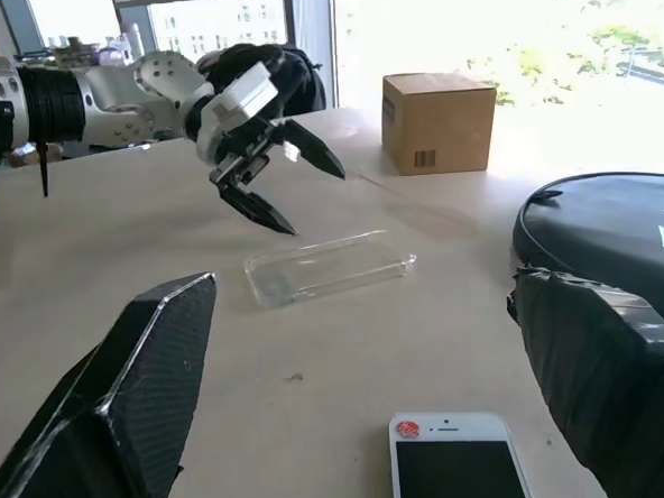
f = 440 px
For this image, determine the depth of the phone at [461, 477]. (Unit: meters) 0.196 m.
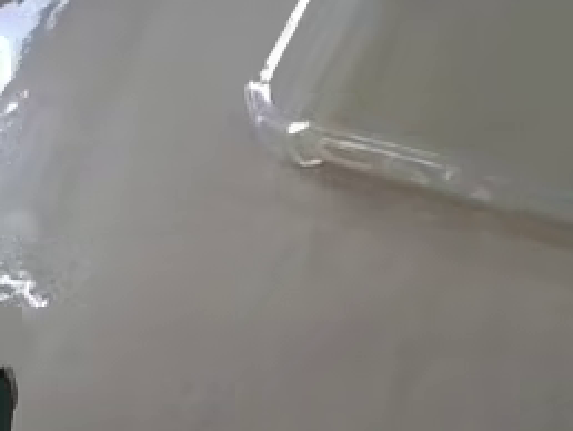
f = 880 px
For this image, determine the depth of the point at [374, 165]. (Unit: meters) 0.155 m.
